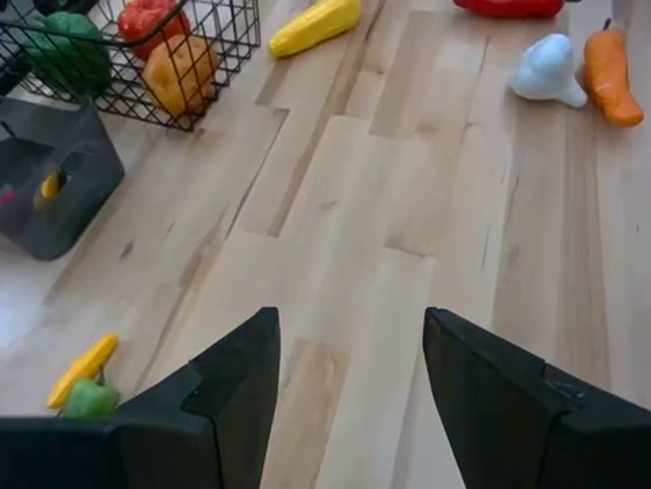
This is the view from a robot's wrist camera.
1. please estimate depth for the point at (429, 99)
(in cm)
45.0 cm
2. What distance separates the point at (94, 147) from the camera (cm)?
38.4 cm
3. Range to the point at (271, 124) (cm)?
45.2 cm
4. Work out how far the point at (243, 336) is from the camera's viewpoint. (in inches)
3.4 in
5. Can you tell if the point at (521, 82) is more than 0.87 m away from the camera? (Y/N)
N
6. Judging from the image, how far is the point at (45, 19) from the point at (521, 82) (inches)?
19.5 in
